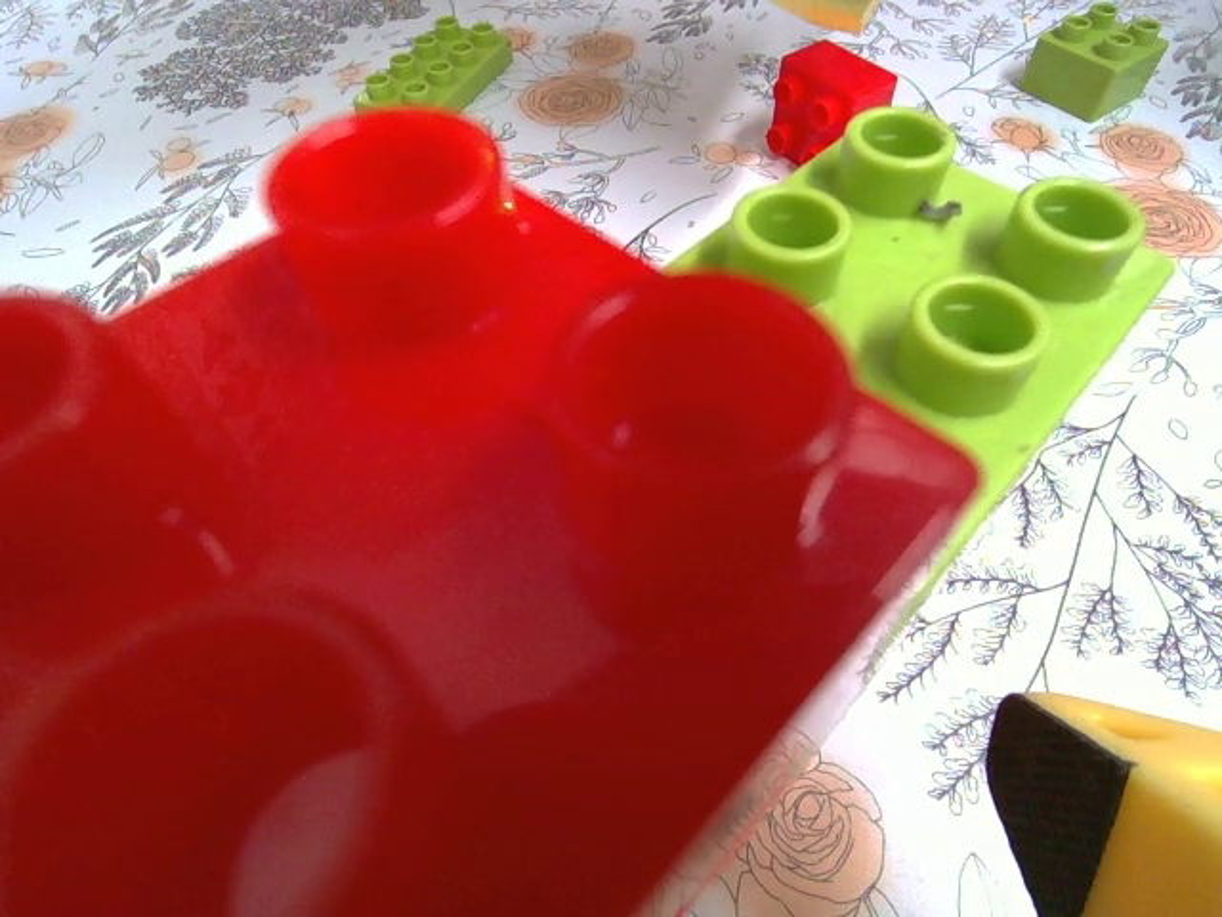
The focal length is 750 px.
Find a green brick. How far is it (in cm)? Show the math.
Location: (1093, 65)
Opposite edges: (1045, 34), (1147, 83)
Span in the image = sqrt((1147 - 1045)^2 + (83 - 34)^2) = 113 px
Actual span ≈ 4.1 cm
Depth = focal length * actual span / span in the image = 750 * 4.1 / 113 = 27.2 cm
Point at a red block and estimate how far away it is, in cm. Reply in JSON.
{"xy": [829, 85], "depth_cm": 22.5}
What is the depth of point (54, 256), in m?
0.23
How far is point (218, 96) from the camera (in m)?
0.29
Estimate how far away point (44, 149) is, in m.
0.27
